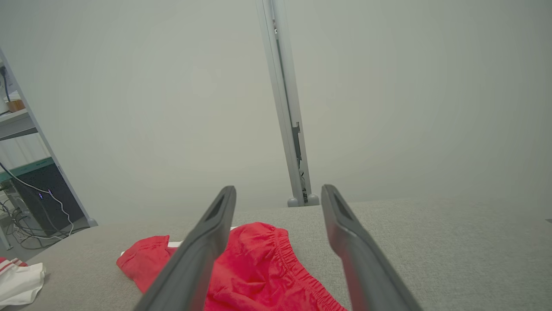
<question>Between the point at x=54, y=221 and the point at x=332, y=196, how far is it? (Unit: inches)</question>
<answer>I get 85.2 inches.</answer>
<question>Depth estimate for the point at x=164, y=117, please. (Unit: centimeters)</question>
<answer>It's roughly 72.2 centimeters from the lens.</answer>
